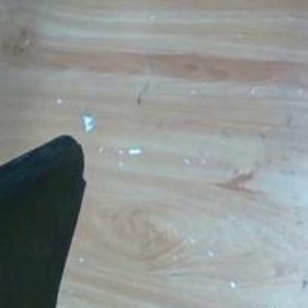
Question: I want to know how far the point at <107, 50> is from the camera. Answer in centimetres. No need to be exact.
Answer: 43

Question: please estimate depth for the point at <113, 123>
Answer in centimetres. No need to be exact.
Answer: 42

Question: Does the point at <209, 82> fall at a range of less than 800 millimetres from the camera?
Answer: Yes

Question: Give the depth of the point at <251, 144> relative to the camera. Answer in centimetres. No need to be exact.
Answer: 37

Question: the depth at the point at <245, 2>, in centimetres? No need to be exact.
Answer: 37

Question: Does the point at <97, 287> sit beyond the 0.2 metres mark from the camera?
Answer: Yes

